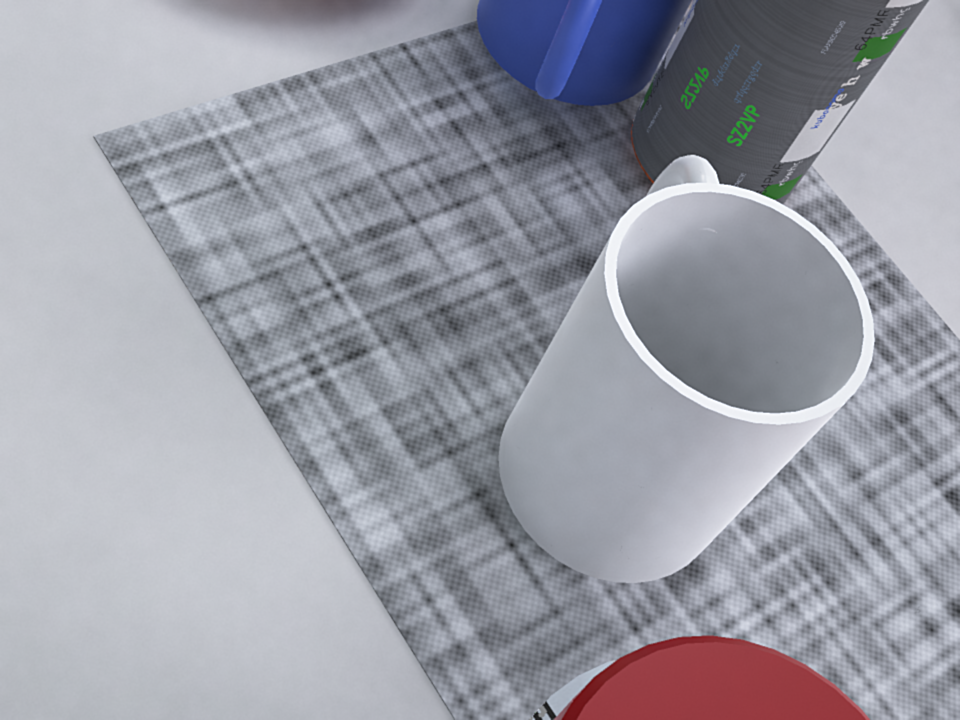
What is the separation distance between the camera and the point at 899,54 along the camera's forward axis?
1.914 ft

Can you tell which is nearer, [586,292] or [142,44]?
[586,292]

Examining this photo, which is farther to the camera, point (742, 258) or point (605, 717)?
point (742, 258)

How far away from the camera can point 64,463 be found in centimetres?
38.9

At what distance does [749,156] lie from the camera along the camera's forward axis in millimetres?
468

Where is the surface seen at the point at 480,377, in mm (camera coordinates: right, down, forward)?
(0, 6, 440)

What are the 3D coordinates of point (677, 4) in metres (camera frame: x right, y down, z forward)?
(0.071, -0.127, 0.485)

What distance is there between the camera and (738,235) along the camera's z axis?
1.254 feet

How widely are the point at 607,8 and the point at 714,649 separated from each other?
292 millimetres

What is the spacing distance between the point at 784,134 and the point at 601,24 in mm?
77

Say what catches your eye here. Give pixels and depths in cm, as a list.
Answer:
- mug [719, 327]: 41.3 cm

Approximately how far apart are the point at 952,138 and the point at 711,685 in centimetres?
39.0

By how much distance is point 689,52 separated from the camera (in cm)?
46.1

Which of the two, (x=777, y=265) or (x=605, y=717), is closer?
(x=605, y=717)

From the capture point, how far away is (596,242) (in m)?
0.483

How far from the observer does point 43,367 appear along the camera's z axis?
40.3 cm

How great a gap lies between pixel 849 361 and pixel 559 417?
7.9 cm

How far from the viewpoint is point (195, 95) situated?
1.550ft
